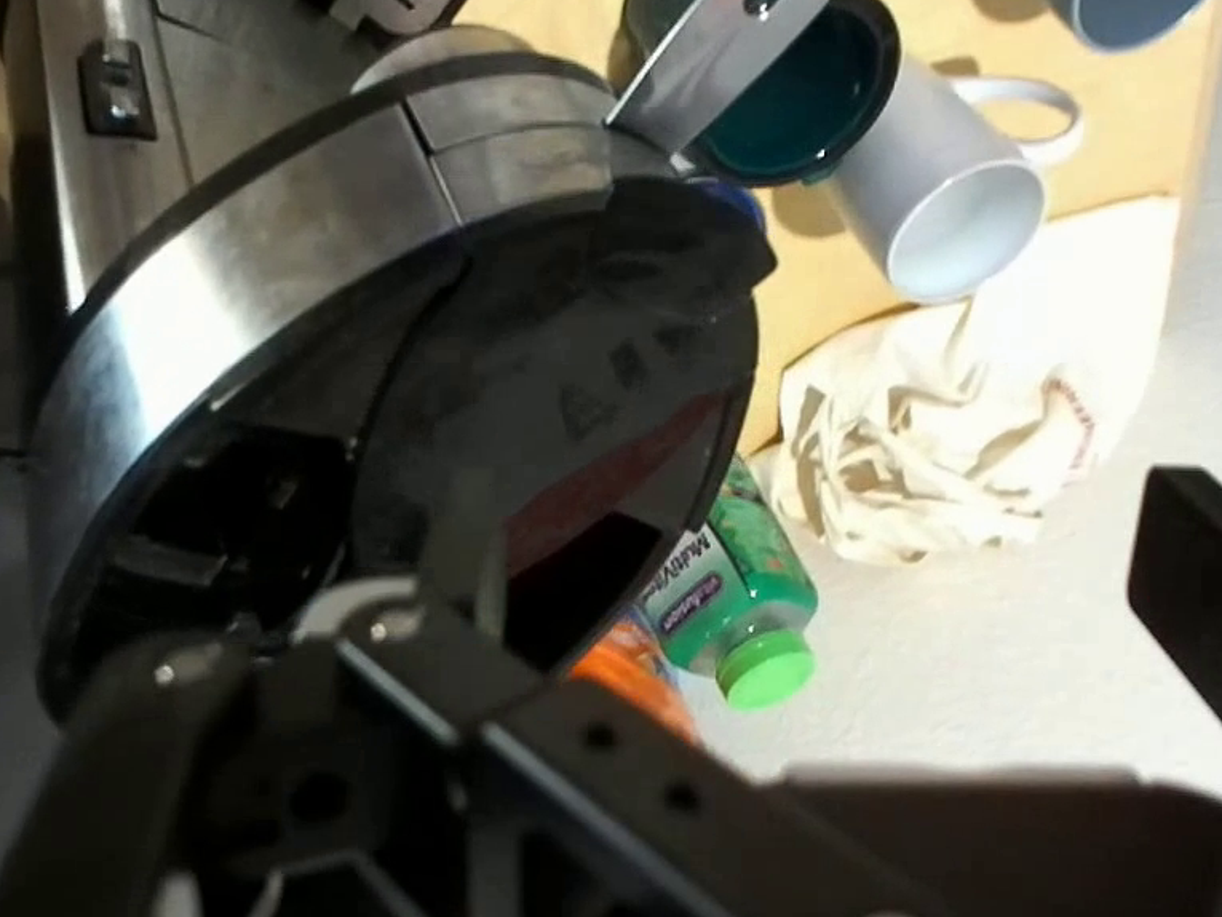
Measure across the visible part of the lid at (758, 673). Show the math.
Physical span ≈ 5.7 cm
Edges: (723, 691), (808, 648)
Apparent span = √((808 − 723)² + (691 − 648)²) = 95 px
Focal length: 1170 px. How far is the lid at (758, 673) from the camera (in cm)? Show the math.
Distance from the camera = focal length × physical span / apparent span = 1170 × 5.7 / 95 = 70.2 cm
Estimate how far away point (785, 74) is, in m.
0.56
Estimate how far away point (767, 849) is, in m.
0.08
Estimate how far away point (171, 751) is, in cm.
9.5
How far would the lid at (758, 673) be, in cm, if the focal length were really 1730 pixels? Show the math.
Distance from the camera = focal length × physical span / apparent span = 1730 × 5.7 / 95 = 103.8 cm
